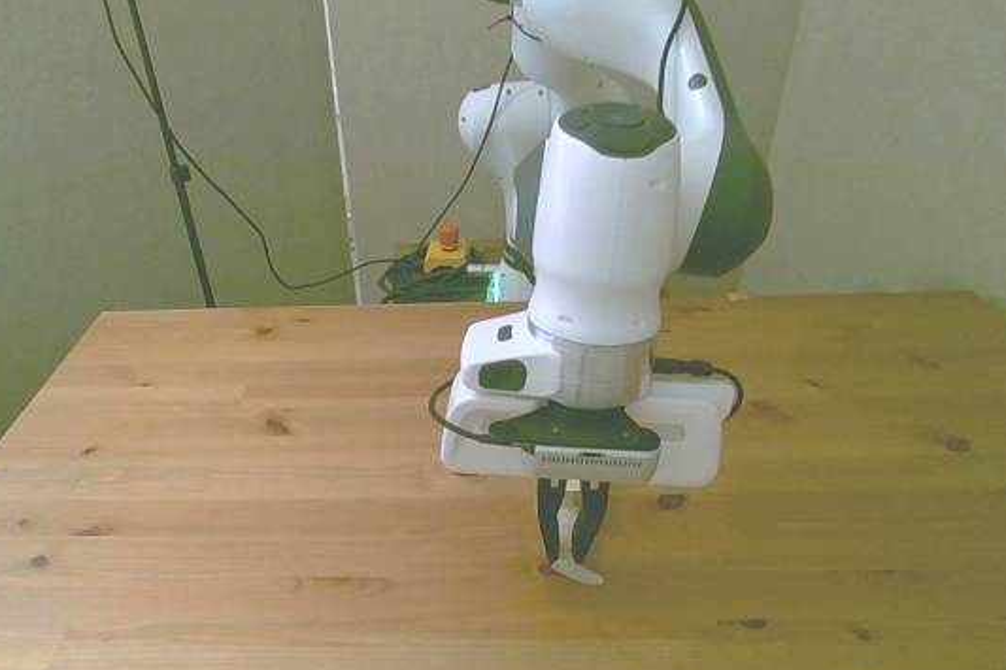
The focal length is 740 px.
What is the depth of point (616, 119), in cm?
42.6
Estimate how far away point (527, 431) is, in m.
0.520
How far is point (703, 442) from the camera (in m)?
0.509
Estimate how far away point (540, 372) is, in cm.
47.5
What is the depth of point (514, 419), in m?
0.520
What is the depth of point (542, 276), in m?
0.462
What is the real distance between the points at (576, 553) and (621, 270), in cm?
25.1
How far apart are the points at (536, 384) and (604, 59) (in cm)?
31.7
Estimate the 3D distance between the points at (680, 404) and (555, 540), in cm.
15.1
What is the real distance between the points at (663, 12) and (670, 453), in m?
0.340
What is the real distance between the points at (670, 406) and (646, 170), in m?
0.168
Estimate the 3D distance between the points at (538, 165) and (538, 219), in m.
0.063
